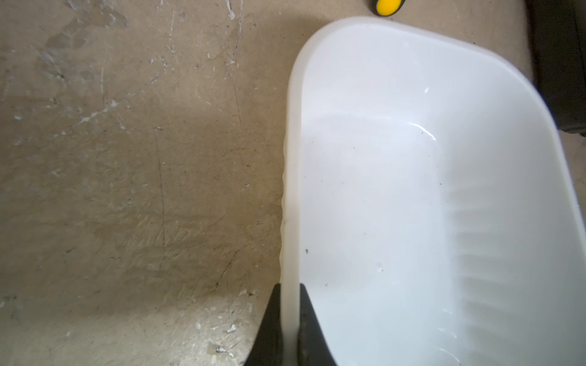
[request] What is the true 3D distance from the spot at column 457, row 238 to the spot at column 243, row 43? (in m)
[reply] 0.213 m.
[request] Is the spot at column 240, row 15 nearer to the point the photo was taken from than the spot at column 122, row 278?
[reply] No.
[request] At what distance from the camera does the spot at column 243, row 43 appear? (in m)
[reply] 0.148 m.
